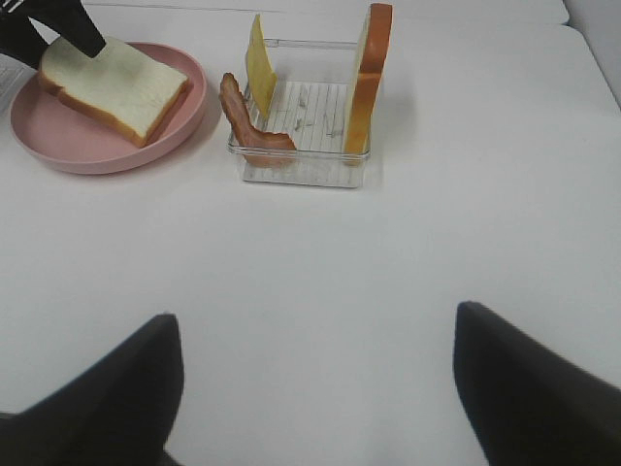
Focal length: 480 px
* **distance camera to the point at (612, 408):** 7cm
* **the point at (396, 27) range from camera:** 66cm
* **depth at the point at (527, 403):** 9cm
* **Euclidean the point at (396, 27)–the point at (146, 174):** 39cm
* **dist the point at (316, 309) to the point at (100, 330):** 17cm
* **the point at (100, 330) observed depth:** 38cm
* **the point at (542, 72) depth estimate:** 59cm
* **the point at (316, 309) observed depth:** 39cm
